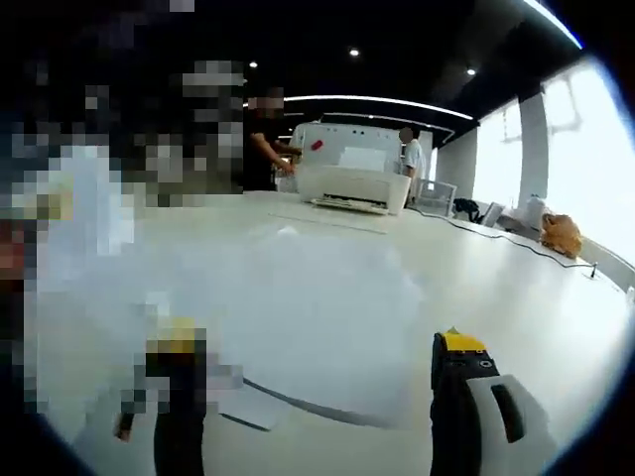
viewer distance to the spot at pixel <484, 294>: 7.8 inches
viewer distance to the spot at pixel <419, 190>: 87.8 inches
viewer distance to the spot at pixel <457, 246>: 15.9 inches
viewer distance to the spot at pixel <305, 236>: 14.7 inches
viewer distance to the spot at pixel <356, 184>: 29.2 inches
viewer distance to the spot at pixel <310, 173>: 29.3 inches
